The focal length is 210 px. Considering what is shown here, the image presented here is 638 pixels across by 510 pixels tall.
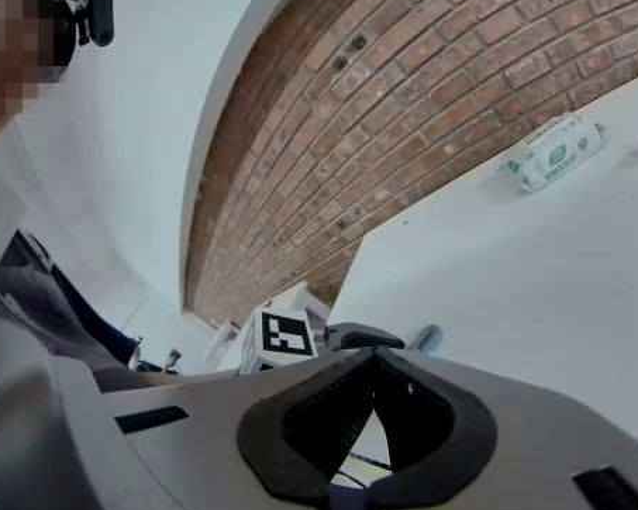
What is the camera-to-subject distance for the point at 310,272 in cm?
109.6

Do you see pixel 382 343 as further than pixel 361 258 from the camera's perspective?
No

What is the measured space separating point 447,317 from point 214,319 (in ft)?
11.34

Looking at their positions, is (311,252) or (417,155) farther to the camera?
(311,252)

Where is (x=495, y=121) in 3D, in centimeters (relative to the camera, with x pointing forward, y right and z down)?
(33.6, 39.7, -32.2)

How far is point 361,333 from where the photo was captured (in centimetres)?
27.7

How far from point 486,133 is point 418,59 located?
0.24 meters

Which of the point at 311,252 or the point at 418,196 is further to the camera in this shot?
the point at 311,252

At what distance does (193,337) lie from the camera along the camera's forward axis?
3216 mm

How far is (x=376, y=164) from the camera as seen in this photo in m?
0.57

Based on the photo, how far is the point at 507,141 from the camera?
13.59 inches

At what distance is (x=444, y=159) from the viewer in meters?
0.46

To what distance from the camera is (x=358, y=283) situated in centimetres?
53.5

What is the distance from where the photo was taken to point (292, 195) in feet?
2.61

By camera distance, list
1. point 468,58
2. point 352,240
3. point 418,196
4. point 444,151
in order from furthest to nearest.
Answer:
point 352,240
point 418,196
point 444,151
point 468,58

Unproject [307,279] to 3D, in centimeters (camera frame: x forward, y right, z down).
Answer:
(116.1, -6.2, 13.3)

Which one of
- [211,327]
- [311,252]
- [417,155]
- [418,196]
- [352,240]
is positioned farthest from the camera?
[211,327]

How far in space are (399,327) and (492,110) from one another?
1.734ft

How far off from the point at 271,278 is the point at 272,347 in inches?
45.71

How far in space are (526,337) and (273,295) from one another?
145.9 centimetres

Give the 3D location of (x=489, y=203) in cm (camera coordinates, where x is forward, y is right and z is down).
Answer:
(30.5, 31.1, -9.7)

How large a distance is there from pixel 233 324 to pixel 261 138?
249.3cm

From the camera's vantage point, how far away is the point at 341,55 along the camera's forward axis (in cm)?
40.5
